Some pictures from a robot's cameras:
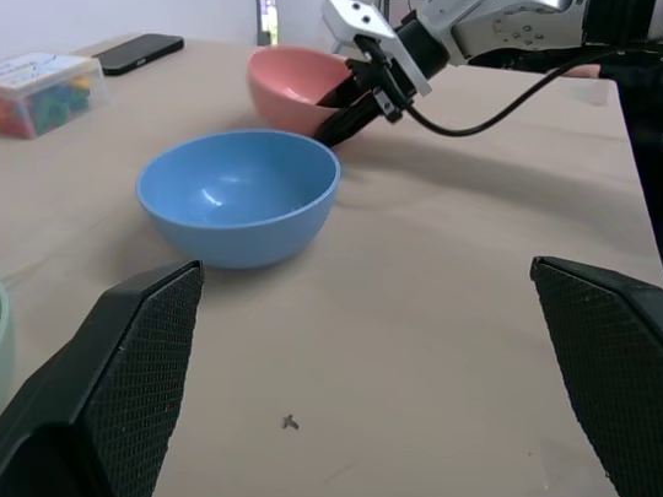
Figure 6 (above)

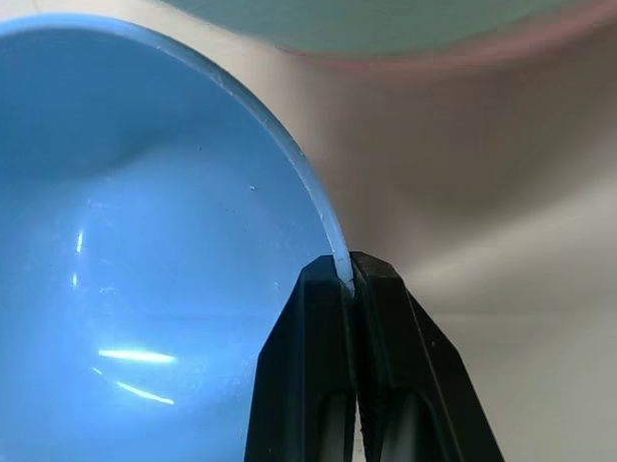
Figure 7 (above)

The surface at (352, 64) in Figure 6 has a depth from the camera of 372mm.
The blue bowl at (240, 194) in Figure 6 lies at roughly 364mm from the camera.
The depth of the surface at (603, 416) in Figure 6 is 80mm.
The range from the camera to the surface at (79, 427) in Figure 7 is 136mm.
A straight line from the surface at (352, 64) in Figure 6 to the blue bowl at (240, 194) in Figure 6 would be 133mm long.
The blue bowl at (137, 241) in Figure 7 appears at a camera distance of 136mm.
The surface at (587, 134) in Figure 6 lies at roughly 478mm from the camera.
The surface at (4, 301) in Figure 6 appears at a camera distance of 210mm.
